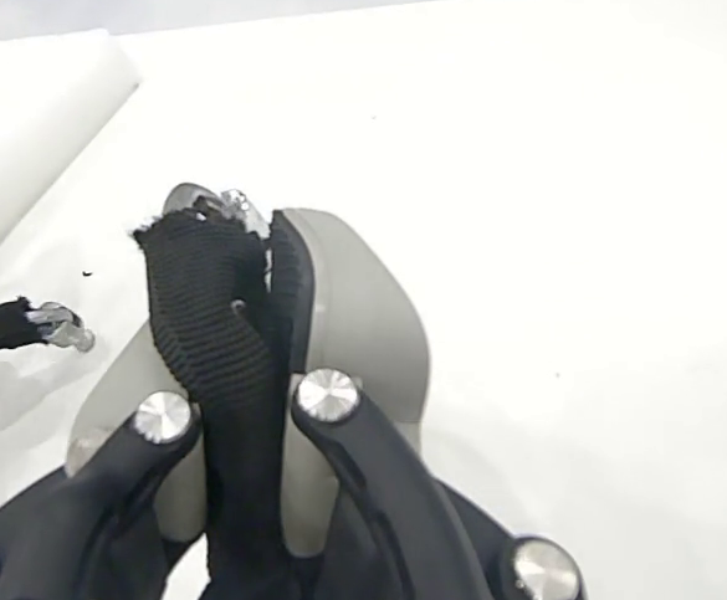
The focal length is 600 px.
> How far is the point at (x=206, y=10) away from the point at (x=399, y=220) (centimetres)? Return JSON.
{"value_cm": 202.3}
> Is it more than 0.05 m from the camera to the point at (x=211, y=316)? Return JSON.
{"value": true}
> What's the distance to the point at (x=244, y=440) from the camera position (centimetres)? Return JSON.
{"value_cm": 10.0}
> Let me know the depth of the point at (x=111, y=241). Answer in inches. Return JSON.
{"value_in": 12.5}
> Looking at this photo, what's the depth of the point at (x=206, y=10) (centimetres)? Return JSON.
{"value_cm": 194.3}
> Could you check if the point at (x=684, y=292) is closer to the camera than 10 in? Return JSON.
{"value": true}
